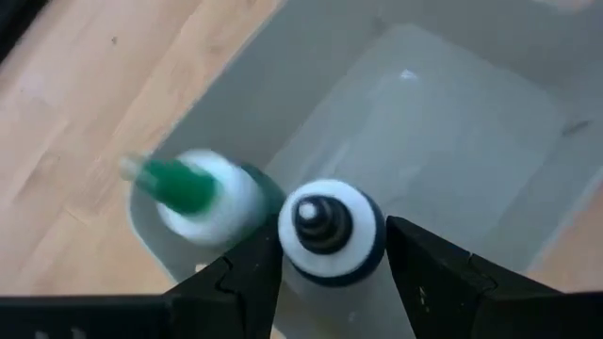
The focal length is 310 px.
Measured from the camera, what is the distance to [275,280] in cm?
9.1

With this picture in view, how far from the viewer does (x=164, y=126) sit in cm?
22.1

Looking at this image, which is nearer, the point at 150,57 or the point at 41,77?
the point at 150,57

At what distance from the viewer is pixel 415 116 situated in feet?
0.595

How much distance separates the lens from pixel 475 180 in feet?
0.542

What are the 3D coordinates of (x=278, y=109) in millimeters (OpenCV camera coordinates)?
(-14, -35, 169)

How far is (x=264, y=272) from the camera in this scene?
0.076 m

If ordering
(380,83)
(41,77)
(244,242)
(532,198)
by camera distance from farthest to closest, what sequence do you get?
(41,77) → (380,83) → (532,198) → (244,242)

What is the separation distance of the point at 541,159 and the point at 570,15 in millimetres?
70

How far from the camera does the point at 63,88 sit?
25.4 cm

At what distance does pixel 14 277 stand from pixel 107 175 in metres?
0.097

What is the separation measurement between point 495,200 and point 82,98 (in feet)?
0.999

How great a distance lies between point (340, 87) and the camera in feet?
0.642

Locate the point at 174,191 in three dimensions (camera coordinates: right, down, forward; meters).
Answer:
(-0.031, 0.005, 0.072)

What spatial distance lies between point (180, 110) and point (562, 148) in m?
0.238

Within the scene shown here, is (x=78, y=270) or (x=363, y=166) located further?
(x=78, y=270)

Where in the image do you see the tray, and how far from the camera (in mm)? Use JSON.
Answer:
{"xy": [452, 141], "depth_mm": 173}

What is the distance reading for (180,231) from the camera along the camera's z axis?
0.084 m
